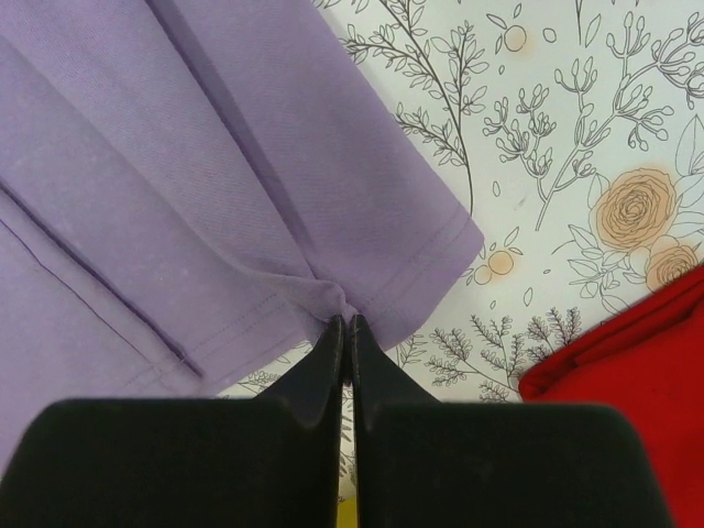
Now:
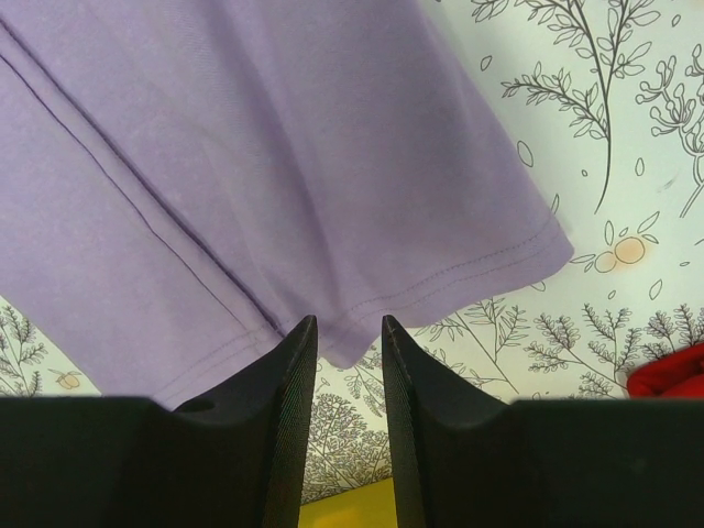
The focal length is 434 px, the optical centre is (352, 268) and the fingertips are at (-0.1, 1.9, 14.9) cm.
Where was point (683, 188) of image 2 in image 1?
[533, 205]
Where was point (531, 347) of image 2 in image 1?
[431, 361]
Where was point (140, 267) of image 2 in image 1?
[28, 305]
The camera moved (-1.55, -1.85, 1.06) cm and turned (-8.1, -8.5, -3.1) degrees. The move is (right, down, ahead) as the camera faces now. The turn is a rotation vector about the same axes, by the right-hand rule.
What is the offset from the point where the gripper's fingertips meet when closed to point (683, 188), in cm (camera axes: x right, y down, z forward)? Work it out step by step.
Match in image 1: (533, 205)
Lens distortion: small
With the camera's turn undone = (533, 205) rotated by (8.1, 8.5, 3.1) degrees = (627, 146)
Parallax in x = 627 − 683 = -56 px
Pixels from centre = 627 − 352 = 275 px
Depth = (focal length × move right − pixels from centre × move ahead) ÷ parallax = (434 × (-1.55) − 275 × 1.06) ÷ (-56) = (-672.7 − 291.5) ÷ (-56) = -964.2 ÷ (-56) = 17.2 cm
Right of the camera ≈ 13.3 cm
Down from the camera ≈ -3.2 cm
Offset = (right, down, depth) − fingertips = (13.3, -3.2, 17.2) − (-0.1, 1.9, 14.9) = (13.4, -5.1, 2.3) cm
Between the fingers? no
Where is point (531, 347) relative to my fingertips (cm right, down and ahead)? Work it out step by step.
Match in image 1: (431, 361)
Lens distortion: small
With the camera's turn undone = (431, 361) rotated by (8.1, 8.5, 3.1) degrees = (494, 306)
Parallax in y = 306 − 347 = -41 px
Pixels from centre = 306 − 268 = 38 px
Depth = (focal length × move down − pixels from centre × move ahead) ÷ parallax = (434 × (-1.85) − 38 × 1.06) ÷ (-41) = (-802.9 − 40.28) ÷ (-41) = -843.18 ÷ (-41) = 20.6 cm
Right of the camera = (x − centre x) × depth ÷ focal length = (531 − 352) × 20.6 ÷ 434 = 8.5 cm
Down from the camera = (y − centre y) × depth ÷ focal length = (347 − 268) × 20.6 ÷ 434 = 3.7 cm
Offset = (right, down, depth) − fingertips = (8.5, 3.7, 20.6) − (-0.1, 1.9, 14.9) = (8.6, 1.8, 5.7) cm
Between the fingers? no
